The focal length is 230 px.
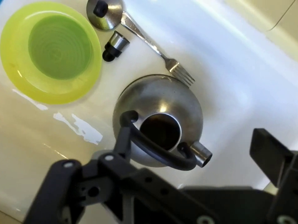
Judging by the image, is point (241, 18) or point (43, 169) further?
point (43, 169)

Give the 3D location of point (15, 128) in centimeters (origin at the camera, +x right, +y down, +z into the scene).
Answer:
(-30.4, 3.8, 51.5)

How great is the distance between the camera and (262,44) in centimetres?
34.8

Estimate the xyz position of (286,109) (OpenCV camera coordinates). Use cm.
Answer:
(25.4, -0.5, 42.3)

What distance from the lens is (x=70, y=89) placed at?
0.452m

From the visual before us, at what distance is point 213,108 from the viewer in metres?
0.522

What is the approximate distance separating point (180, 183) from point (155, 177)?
0.501m

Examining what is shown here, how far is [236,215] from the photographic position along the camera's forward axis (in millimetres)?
81

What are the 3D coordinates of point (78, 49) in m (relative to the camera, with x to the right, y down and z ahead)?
(-0.137, -0.122, 0.441)

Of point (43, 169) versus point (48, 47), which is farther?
point (43, 169)

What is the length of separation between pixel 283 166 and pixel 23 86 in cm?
44.8

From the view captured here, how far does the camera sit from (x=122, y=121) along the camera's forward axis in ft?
1.127

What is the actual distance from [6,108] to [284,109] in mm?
577

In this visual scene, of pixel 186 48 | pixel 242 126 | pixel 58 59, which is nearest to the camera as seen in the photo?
pixel 58 59

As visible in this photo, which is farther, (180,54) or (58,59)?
(180,54)

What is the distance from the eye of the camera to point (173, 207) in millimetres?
74

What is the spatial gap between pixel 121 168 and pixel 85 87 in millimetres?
369

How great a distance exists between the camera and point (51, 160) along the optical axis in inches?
20.85

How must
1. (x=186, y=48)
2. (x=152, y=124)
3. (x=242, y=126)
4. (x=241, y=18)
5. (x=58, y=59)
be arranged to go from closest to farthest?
1. (x=241, y=18)
2. (x=152, y=124)
3. (x=58, y=59)
4. (x=186, y=48)
5. (x=242, y=126)

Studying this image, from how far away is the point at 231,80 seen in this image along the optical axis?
50.3 cm

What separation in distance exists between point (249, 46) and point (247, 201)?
32.3 centimetres

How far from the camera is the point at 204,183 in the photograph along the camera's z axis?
558mm

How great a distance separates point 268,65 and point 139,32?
0.846 ft
